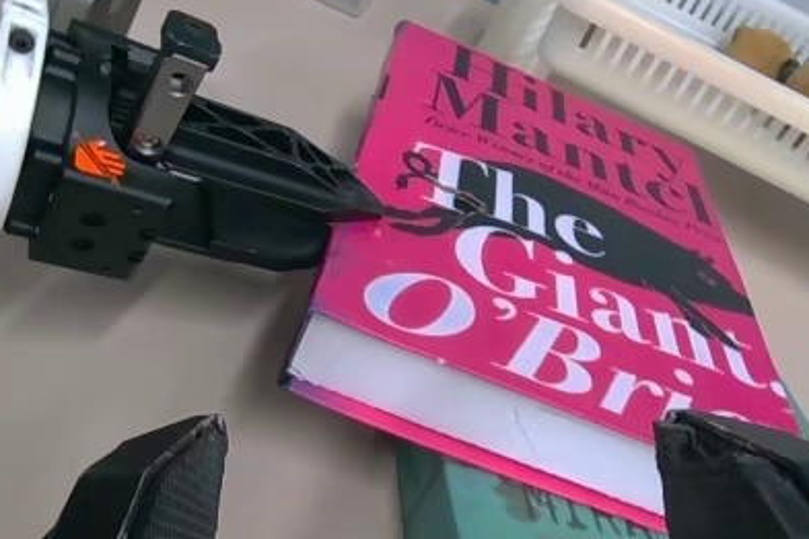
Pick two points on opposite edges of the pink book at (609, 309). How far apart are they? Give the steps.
Actual span ≈ 14.4 cm
Edge pixels: (381, 220), (776, 375)
Span in pixels = sqrt((776 - 381)^2 + (375 - 220)^2) = 424 px
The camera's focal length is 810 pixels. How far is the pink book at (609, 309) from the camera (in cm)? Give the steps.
Distance from the camera = focal length * actual span / span in pixels = 810 * 14.4 / 424 = 27.5 cm
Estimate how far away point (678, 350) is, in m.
0.261
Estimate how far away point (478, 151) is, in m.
0.310
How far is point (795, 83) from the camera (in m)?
0.484
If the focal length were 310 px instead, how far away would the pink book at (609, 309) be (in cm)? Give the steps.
Distance from the camera = focal length * actual span / span in pixels = 310 * 14.4 / 424 = 10.5 cm
